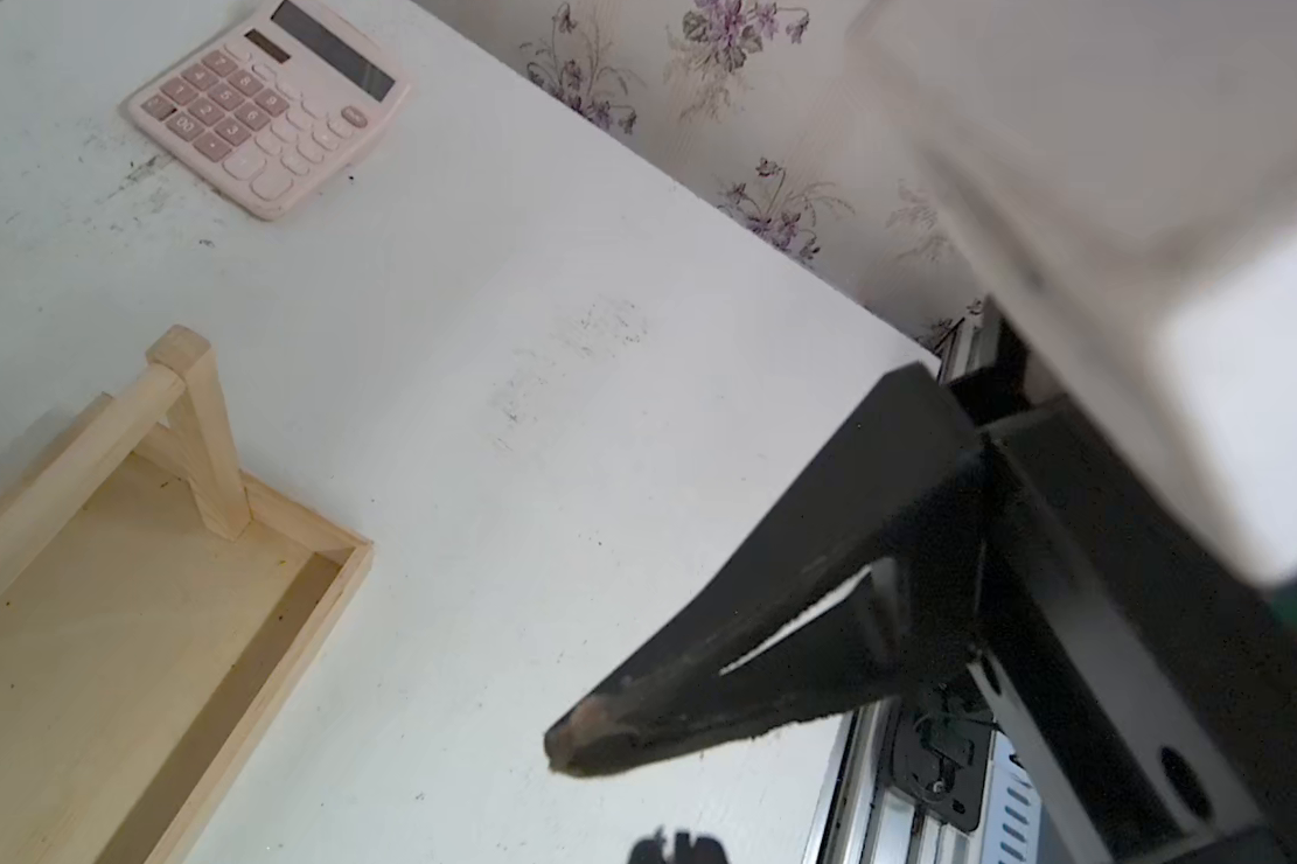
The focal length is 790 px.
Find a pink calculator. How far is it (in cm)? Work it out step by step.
Location: (278, 106)
Endpoints: (193, 168), (365, 36)
Size in pixels = sqrt((365 - 193)**2 + (168 - 36)**2) = 217 px
Actual size ~ 14.9 cm
Depth = focal length * actual size / size in pixels = 790 * 14.9 / 217 = 54.2 cm
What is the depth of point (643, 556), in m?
0.499
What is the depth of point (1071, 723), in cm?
12.7
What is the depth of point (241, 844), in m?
0.356
